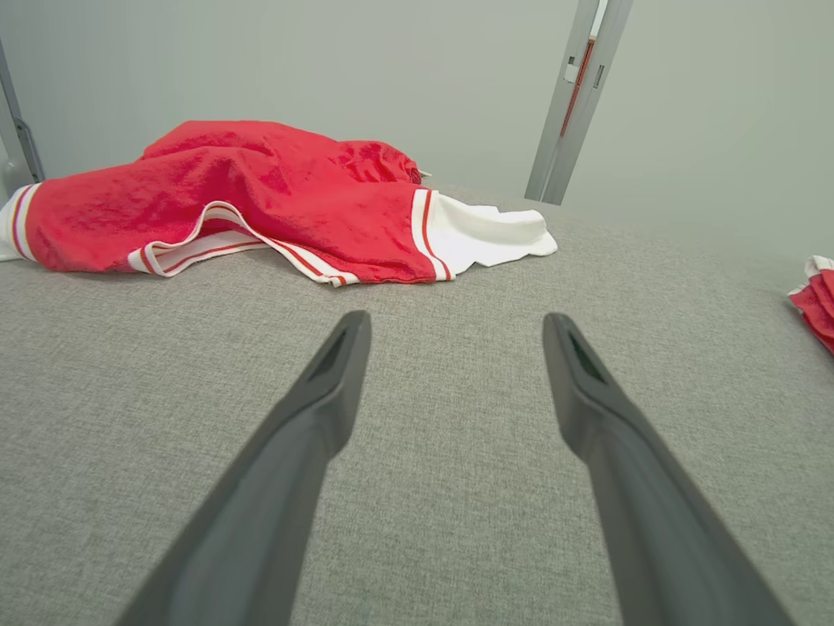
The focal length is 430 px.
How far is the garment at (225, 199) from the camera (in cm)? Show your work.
True span ≈ 37.0 cm
Edges: (18, 190), (540, 214)
Span in pixels = sqrt((540 - 18)^2 + (214 - 190)^2) = 523 px
Depth = focal length * true span / span in pixels = 430 * 37.0 / 523 = 30.4 cm
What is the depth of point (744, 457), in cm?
22.9
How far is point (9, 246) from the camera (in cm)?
26.7
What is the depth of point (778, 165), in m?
0.764
